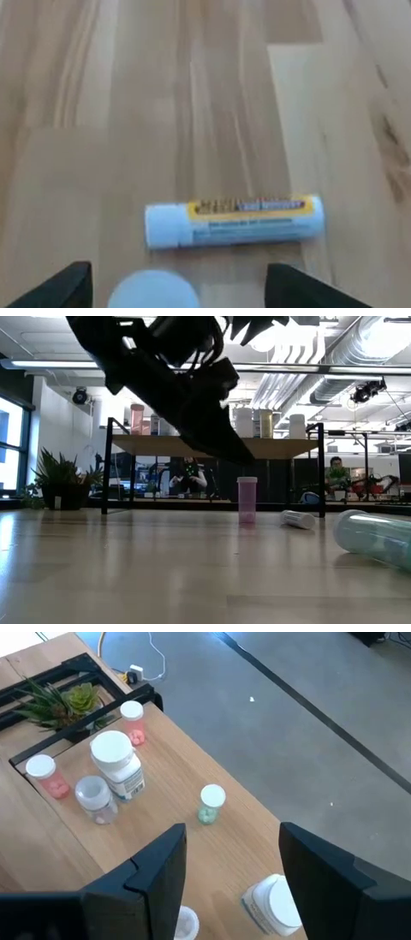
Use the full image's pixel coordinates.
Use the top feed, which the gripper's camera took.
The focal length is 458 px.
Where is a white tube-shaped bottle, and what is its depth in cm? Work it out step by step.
Position in the image: (235, 221)
Opposite edges: (145, 227), (324, 216)
Apparent size = sqrt((324 - 145)^2 + (227 - 216)^2) = 179 px
Actual size: about 7.4 cm
Distance from the camera = focal length * actual size / apparent size = 458 * 7.4 / 179 = 18.9 cm
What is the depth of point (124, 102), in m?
0.25
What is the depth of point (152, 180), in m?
0.22
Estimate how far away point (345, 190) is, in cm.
20.7
